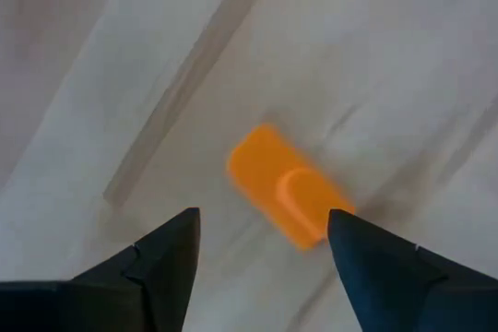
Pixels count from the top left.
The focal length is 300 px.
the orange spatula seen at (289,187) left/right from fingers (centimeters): 1.3 to the right
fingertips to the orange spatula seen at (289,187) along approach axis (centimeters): 2.8
